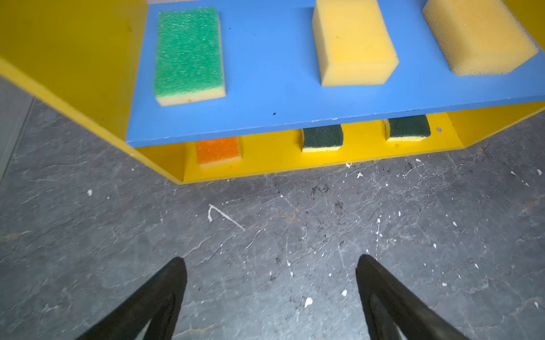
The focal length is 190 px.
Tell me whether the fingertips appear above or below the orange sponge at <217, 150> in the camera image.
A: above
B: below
B
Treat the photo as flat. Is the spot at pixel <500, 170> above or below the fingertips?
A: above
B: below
A
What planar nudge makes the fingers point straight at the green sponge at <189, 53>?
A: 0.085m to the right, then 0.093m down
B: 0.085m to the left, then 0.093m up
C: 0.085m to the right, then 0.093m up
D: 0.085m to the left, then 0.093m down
B
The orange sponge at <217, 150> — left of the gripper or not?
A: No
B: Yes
B
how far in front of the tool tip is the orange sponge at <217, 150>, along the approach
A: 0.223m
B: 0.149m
A
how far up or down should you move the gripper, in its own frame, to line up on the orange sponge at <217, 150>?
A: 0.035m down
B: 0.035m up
A
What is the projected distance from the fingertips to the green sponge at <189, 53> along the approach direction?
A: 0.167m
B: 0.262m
A
